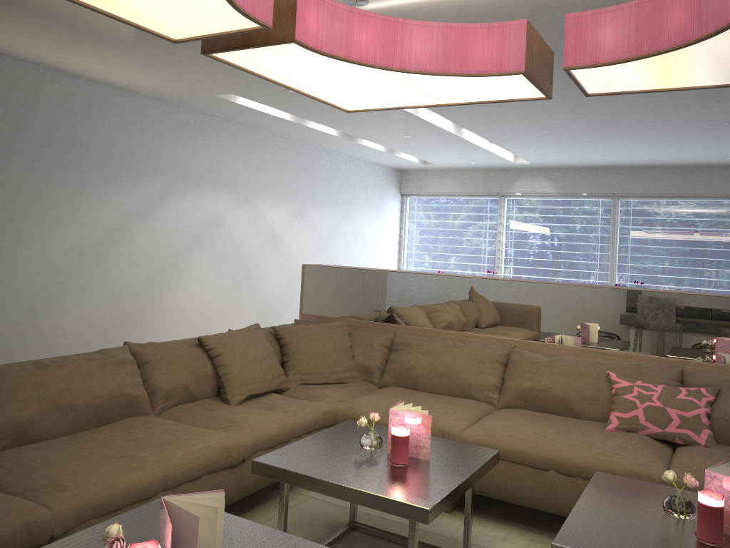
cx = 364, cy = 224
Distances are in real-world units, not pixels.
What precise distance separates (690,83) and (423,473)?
192 cm

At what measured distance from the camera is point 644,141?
7.18 m

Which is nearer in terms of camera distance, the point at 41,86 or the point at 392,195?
the point at 41,86

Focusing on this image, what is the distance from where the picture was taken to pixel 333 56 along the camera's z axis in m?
2.50

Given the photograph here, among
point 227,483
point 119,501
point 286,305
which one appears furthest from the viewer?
point 286,305

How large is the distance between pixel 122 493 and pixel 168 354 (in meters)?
0.93

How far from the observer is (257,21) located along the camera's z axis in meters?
2.14

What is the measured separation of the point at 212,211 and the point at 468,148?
3439 millimetres

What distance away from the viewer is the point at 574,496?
8.08ft

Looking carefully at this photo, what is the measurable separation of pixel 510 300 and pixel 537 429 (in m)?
0.89

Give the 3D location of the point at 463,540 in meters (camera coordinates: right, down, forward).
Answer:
(0.37, 1.17, 2.33)

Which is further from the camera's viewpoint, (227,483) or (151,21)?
(227,483)

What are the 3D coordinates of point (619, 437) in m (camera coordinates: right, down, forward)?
(1.08, 0.90, 2.68)

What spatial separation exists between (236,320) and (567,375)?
16.8 ft

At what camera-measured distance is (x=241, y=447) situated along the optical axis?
2.43m

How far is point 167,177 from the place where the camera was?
648 cm

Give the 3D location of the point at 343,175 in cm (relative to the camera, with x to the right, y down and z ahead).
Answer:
(-33, -73, 944)

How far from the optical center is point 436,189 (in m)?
10.8

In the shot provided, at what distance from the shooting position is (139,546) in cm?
127

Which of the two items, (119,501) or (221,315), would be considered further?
(221,315)

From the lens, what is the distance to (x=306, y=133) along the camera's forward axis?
7866 mm

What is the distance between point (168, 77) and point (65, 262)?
1848mm

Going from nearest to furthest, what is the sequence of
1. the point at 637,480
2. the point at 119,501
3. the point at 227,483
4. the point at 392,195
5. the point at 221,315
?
the point at 119,501, the point at 637,480, the point at 227,483, the point at 221,315, the point at 392,195
